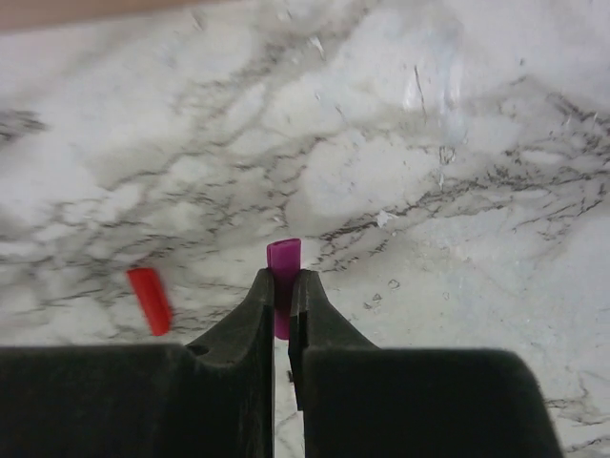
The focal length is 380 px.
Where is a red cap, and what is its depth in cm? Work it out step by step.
Location: (145, 281)
Edges: (139, 268), (167, 331)
Span in the image = sqrt((167 - 139)**2 + (331 - 268)**2) = 69 px
Actual span ~ 4.1 cm
Distance = focal length * actual span / span in the image = 380 * 4.1 / 69 = 22.6 cm
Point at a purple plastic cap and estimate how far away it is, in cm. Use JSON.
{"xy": [282, 253], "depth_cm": 13.9}
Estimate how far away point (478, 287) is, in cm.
19.8
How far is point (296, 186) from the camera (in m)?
0.20
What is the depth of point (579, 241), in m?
0.19
